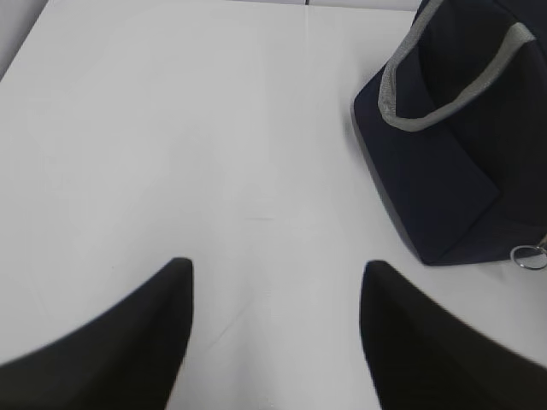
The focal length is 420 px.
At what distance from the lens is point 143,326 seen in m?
0.079

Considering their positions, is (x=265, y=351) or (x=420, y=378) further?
(x=265, y=351)

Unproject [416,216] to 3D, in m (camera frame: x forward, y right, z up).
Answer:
(0.365, 0.124, -0.022)

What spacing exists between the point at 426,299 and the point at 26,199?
1.157ft

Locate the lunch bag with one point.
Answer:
(453, 154)

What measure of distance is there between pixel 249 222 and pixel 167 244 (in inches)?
2.73

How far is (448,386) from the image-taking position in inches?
2.66

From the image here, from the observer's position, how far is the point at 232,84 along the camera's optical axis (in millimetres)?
464

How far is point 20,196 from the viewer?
355 mm

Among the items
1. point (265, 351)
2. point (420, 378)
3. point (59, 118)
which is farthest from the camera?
point (59, 118)

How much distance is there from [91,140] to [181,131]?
0.083m

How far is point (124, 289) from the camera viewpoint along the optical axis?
313mm

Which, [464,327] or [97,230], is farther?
[97,230]

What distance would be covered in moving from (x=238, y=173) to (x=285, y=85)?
13.7 centimetres

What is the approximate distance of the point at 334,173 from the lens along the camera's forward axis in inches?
15.70

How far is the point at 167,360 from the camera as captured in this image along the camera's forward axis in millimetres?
96

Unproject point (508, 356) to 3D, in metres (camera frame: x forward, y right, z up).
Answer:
(0.074, 0.041, -0.029)

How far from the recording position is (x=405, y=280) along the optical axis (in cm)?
10.4
